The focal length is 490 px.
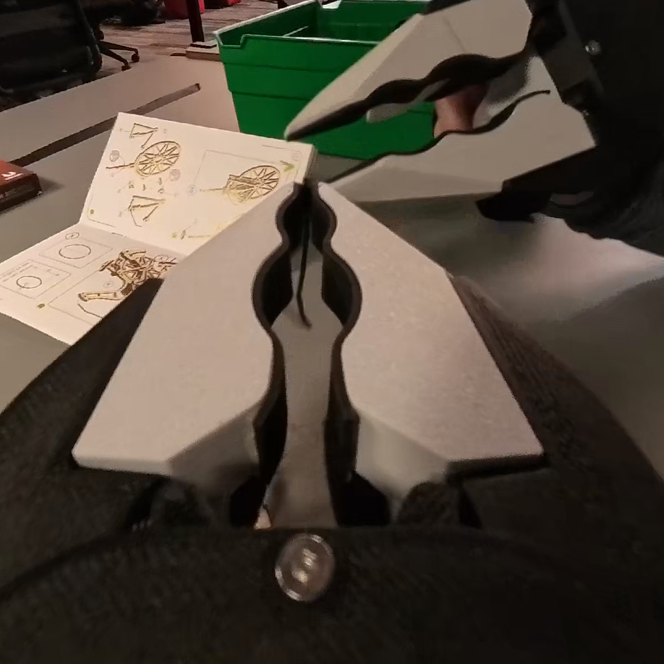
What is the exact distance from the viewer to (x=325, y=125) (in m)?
0.156

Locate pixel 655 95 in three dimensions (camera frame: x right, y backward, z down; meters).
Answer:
(0.118, -0.169, -0.087)

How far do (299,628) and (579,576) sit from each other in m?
0.029

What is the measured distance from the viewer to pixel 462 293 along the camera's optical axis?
9.4 centimetres

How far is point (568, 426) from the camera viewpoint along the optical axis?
0.244 feet

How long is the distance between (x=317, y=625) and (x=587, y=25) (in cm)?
20.1

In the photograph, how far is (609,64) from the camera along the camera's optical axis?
0.165 m

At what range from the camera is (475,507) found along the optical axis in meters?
0.066

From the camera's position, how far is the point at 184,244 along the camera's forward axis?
307mm

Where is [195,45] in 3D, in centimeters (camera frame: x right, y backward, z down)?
(-23.1, -72.8, -48.3)

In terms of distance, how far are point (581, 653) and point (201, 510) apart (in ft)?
0.134

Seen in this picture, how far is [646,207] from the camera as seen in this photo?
9.42 inches

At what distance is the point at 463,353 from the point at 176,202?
10.79 inches

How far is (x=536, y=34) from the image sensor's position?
170mm

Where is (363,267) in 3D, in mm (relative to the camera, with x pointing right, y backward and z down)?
(6, -99, -14)

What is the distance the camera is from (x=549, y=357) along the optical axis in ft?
0.274

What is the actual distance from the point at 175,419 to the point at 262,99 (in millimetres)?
395
